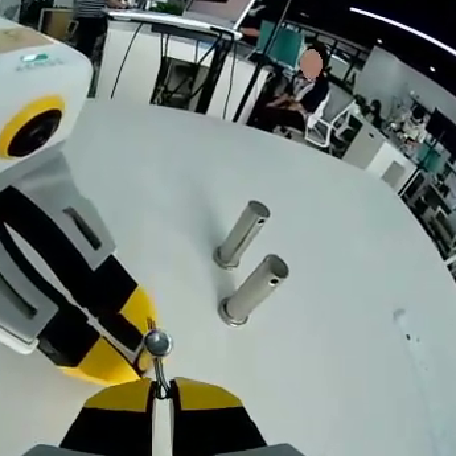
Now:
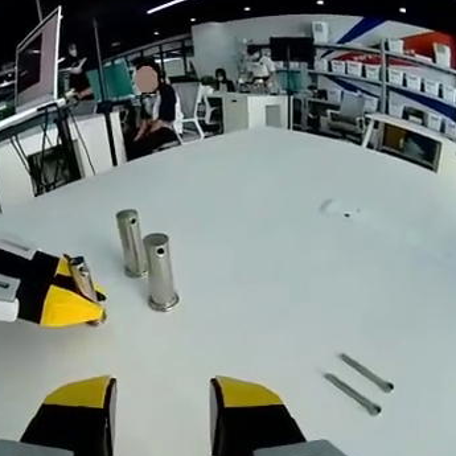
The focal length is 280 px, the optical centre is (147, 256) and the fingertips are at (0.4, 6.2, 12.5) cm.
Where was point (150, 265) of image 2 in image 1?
[252, 281]
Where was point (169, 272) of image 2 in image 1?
[261, 299]
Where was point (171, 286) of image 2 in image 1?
[251, 308]
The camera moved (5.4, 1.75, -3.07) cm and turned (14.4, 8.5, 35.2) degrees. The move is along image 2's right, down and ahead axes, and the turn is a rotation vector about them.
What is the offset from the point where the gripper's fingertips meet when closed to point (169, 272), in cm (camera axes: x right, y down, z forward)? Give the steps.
Match in image 1: (261, 299)
Lens distortion: too large to triangulate
Estimated depth ~ 21.7 cm
Right of the camera = (x - centre x) * depth / focal length = (169 - 147) * 21.7 / 280 = 1.7 cm
Down from the camera = (y - centre y) * depth / focal length = (272 - 256) * 21.7 / 280 = 1.2 cm
Offset = (right, down, depth) - fingertips = (1.7, 1.2, 21.7) - (0.4, 6.2, 12.5) = (1.3, -5.0, 9.2) cm
Would the fingertips close on that exact spot? no
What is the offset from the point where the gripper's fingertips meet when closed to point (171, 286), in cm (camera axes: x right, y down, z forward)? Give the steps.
Match in image 1: (251, 308)
Lens distortion: too large to triangulate
Estimated depth ~ 22.5 cm
Right of the camera = (x - centre x) * depth / focal length = (171 - 147) * 22.5 / 280 = 1.9 cm
Down from the camera = (y - centre y) * depth / focal length = (286 - 256) * 22.5 / 280 = 2.4 cm
Offset = (right, down, depth) - fingertips = (1.9, 2.4, 22.5) - (0.4, 6.2, 12.5) = (1.5, -3.8, 10.0) cm
Would the fingertips close on that exact spot? no
